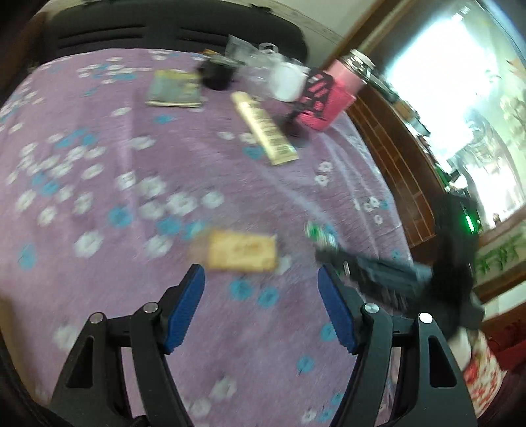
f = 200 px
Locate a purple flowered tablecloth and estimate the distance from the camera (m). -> x=138, y=184, 0.17 m
